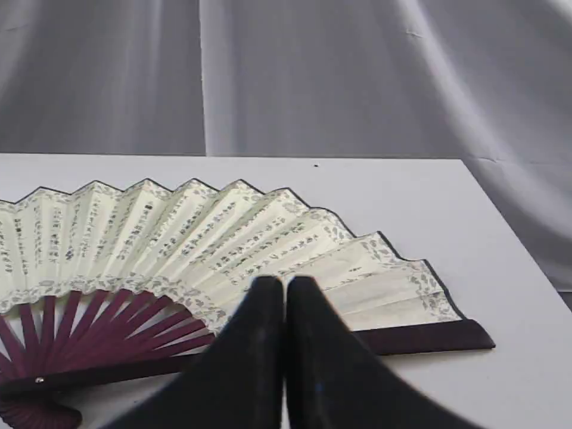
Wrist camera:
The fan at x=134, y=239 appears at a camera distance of 20.2 inches.
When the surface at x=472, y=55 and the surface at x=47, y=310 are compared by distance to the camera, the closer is the surface at x=47, y=310.
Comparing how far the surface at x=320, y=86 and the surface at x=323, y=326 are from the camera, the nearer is the surface at x=323, y=326.
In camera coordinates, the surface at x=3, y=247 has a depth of 19.6 inches.
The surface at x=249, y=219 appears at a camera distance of 20.6 inches.
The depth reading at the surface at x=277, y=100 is 53.7 inches.
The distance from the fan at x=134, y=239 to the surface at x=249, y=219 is 4.3 inches.
